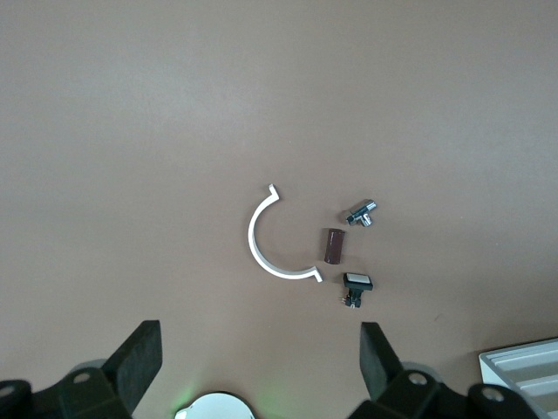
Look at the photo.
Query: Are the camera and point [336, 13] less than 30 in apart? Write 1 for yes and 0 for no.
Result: 1
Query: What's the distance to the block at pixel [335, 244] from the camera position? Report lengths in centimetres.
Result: About 61 cm.
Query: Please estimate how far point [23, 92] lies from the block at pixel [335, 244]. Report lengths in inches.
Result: About 25 in.
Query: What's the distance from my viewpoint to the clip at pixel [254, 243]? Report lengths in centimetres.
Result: About 62 cm.
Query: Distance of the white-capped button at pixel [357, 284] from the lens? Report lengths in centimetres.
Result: About 61 cm.
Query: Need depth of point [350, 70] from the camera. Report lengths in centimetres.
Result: About 58 cm.
